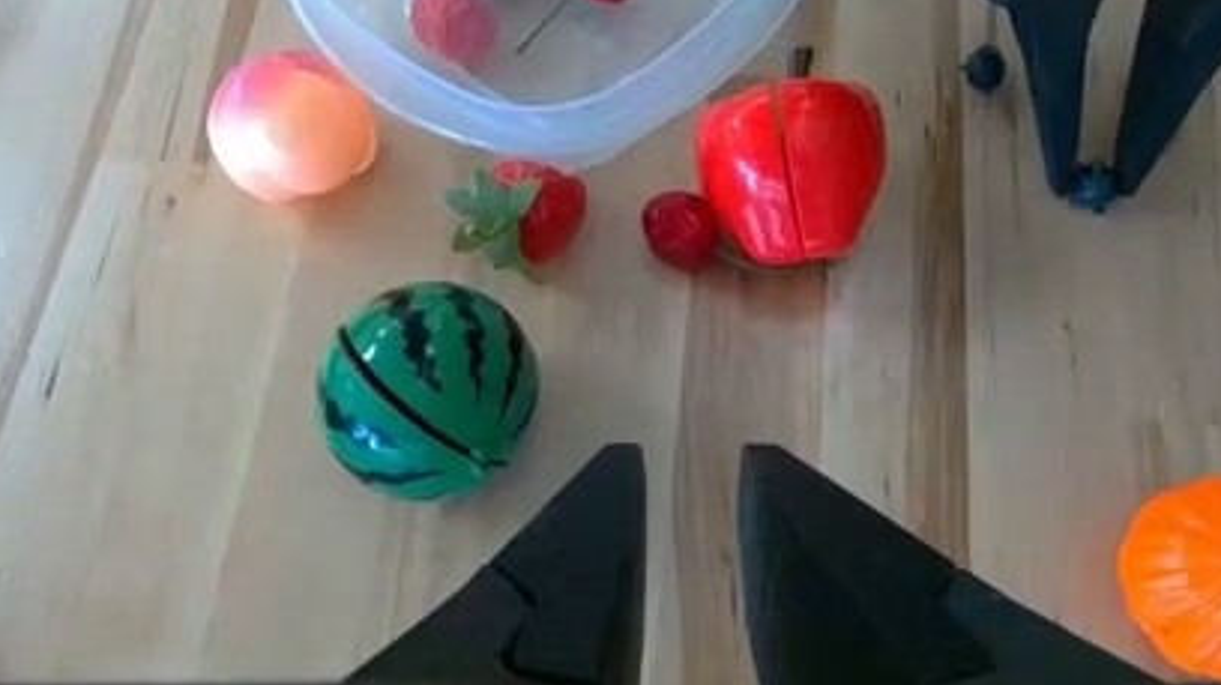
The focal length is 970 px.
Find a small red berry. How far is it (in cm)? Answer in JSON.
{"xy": [677, 222], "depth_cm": 30.6}
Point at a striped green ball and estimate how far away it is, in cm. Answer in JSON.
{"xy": [429, 372], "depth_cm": 25.1}
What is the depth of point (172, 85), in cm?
36.4
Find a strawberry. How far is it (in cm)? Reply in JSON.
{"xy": [525, 201], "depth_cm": 30.4}
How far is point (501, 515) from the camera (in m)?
0.293
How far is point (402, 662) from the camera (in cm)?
6.1
